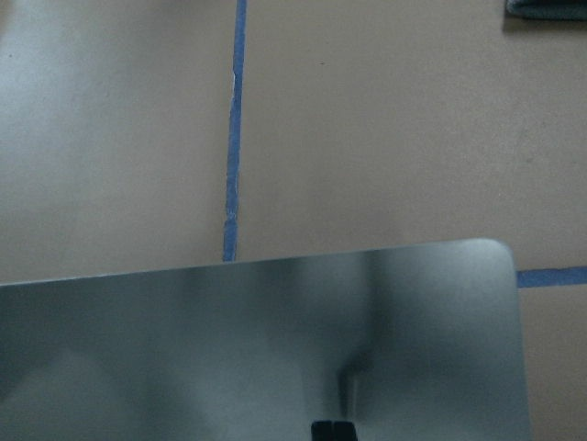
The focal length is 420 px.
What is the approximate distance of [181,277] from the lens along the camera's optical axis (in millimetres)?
169

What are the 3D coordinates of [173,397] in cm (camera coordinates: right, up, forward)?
(-4.8, -7.0, 16.7)

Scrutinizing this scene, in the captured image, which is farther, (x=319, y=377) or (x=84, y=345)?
(x=84, y=345)

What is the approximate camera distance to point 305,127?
0.330 metres

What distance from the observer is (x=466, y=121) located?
0.969 feet

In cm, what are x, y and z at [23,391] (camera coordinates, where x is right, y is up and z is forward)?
(-11.7, -7.4, 18.2)

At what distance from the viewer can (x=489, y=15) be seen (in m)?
0.323

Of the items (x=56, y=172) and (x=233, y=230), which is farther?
(x=56, y=172)

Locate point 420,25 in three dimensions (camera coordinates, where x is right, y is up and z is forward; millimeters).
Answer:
(100, 154, 337)

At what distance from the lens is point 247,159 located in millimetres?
333

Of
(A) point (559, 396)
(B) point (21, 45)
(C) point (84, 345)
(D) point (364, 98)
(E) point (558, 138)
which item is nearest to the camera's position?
(C) point (84, 345)

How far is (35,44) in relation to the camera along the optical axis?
0.470 m

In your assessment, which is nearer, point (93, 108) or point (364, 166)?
point (364, 166)

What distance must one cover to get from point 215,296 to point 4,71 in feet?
1.513

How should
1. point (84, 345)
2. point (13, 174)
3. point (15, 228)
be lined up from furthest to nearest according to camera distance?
point (13, 174) > point (15, 228) > point (84, 345)

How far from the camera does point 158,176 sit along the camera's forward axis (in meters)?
0.351

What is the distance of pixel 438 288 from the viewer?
0.491 feet

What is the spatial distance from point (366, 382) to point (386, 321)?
0.92 inches

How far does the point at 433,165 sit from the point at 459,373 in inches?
6.81

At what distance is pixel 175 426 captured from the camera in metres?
0.167

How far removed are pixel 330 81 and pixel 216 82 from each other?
0.103 m

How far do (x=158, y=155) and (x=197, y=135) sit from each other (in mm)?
38

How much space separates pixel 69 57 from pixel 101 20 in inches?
2.08
